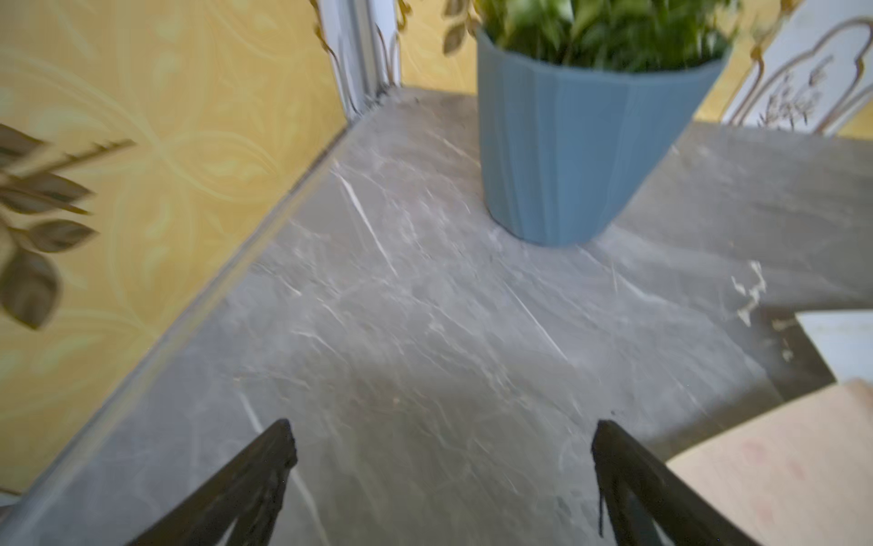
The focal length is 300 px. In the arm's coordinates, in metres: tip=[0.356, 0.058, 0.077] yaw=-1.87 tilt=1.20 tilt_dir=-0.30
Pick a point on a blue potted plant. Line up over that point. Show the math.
Blue potted plant: pixel (562, 142)
Spot straight below the gripper: (440, 478)
Gap right in the image ≈ 0.064 m
Gap up in the image ≈ 0.123 m
Image right, in the arm's axes = (cos(yaw), sin(yaw)) = (cos(-1.87), sin(-1.87)) = (-0.295, -0.956)
Image up, in the arm's axes = (-sin(yaw), cos(yaw)) = (0.956, -0.295)
Move = gap right × image right + gap up × image up = 0.064 × (-0.295, -0.956) + 0.123 × (0.956, -0.295) = (0.099, -0.097) m
New position = tip + move = (0.356, 0.058) + (0.099, -0.097) = (0.455, -0.039) m
Distance to move = √(0.099² + (-0.097)²) = 0.139 m
Already lined up (within 0.02 m)? 0.139 ≥ 0.02, so no
